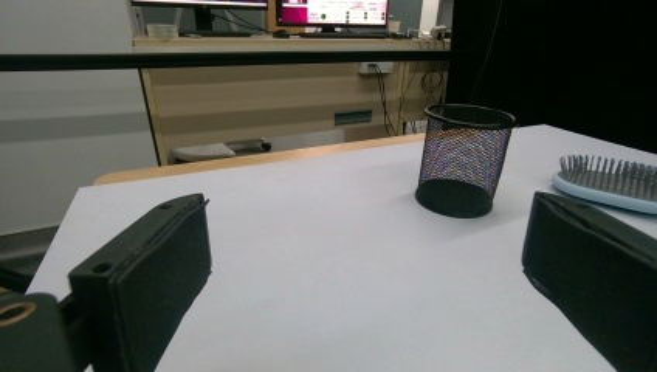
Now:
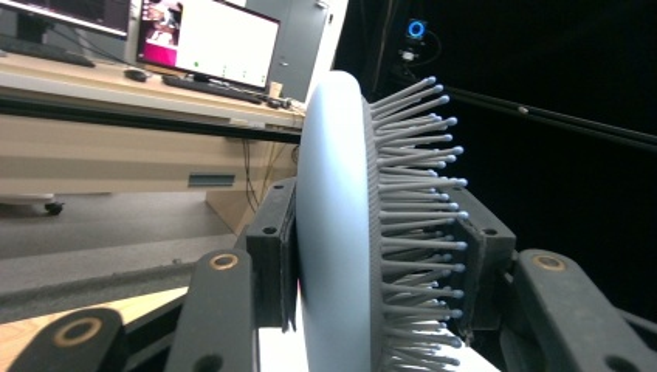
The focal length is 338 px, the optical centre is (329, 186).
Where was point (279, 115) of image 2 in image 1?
[405, 44]
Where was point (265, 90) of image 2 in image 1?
[386, 27]
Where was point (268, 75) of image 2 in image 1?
[387, 12]
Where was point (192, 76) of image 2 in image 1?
[321, 29]
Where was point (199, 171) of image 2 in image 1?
[341, 110]
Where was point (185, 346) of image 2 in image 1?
on the gripper
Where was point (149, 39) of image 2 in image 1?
[284, 3]
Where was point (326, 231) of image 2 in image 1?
out of view
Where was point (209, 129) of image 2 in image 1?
[353, 57]
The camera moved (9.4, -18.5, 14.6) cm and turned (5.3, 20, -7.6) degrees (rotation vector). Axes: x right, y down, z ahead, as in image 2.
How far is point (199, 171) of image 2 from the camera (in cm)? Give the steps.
Match in image 1: (341, 110)
Lens distortion: small
Corrected for the turn = (341, 110) rotated by (-5.3, -20, 7.6) degrees = (229, 134)
Shift in y = 134 − 171 = -37 px
Pixels from centre = 134 − 186 = -52 px
Depth = (focal length × move down − pixels from centre × move ahead) / shift = (338 × (-18.5) − (-52) × 14.6) / (-37) = (-6253 − (-759.2)) / (-37) = -5493.8 / (-37) = 148.5 cm
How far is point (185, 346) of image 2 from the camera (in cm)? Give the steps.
Match in image 1: it moves with the camera, so can't triangulate
Depth by eye ≈ 5.3 cm
